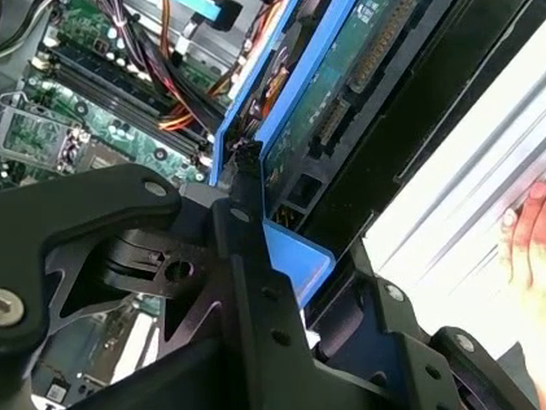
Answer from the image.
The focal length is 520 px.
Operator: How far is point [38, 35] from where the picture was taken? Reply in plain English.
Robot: The depth is 16.1 inches.
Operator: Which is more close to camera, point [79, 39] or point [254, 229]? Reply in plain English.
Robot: I'd say point [254, 229].
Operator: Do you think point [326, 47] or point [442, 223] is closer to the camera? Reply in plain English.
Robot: Point [326, 47].
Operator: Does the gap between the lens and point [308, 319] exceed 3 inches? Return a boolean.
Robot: True
